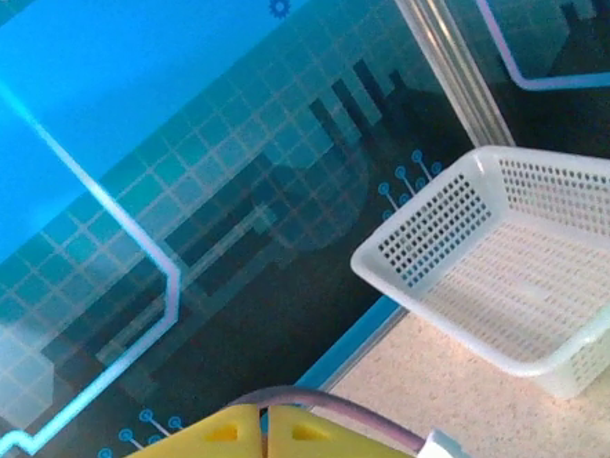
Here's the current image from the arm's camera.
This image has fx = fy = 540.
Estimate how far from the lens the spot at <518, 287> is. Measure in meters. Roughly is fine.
0.68 meters.
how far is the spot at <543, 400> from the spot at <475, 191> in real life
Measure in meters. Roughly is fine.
0.33 meters.
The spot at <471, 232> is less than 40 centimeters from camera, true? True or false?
False.
